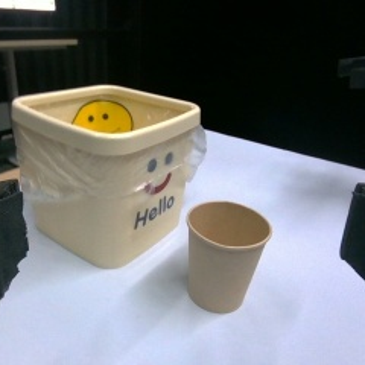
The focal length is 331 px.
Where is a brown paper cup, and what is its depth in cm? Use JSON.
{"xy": [227, 253], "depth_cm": 25.8}
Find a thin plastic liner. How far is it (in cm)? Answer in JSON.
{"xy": [51, 170], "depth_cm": 32.2}
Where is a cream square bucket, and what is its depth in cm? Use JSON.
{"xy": [107, 170], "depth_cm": 28.4}
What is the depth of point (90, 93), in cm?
42.6
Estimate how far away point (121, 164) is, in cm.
28.5
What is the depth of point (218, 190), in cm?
51.8
